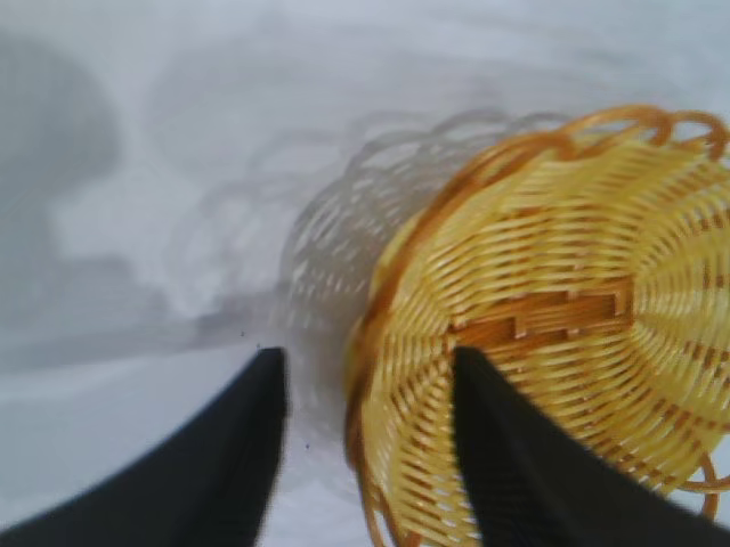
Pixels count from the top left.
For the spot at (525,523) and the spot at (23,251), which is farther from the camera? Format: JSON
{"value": "spot at (23,251)"}
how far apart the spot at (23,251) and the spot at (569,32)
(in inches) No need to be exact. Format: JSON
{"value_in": 7}
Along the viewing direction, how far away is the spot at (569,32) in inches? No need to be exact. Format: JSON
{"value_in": 9}
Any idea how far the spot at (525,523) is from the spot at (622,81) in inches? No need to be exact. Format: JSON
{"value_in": 8}
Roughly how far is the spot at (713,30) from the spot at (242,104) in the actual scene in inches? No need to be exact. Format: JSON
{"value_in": 9}
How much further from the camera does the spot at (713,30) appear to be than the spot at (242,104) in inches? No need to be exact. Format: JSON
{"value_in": 4}
